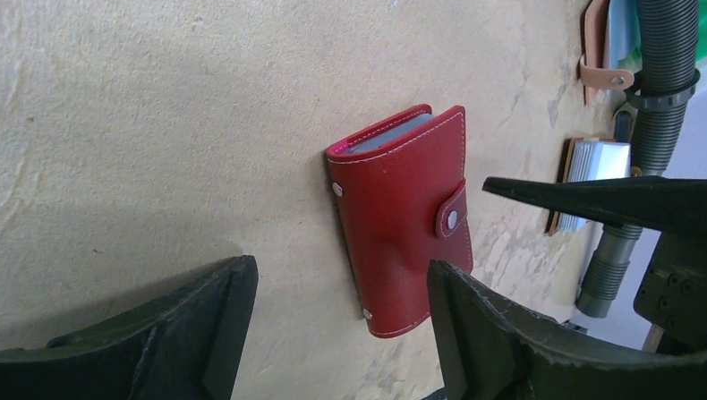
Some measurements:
- farther from camera: point (63, 266) or point (341, 245)?
- It would be point (341, 245).
- What's the range from the camera to point (54, 311)? Give it in inches. A rough figure will do.
- Estimated at 4 in.
- Along the viewing direction, how far away is point (291, 52)? Give it in inches. A rough figure will do.
- The depth is 6 in.
- Which lies at a shorter distance from the camera: point (596, 344) or point (427, 180)?
- That's point (596, 344).
- How distant is point (427, 180) from point (291, 52)? Give it in inches. A rough figure will do.
- They're about 3 in apart.
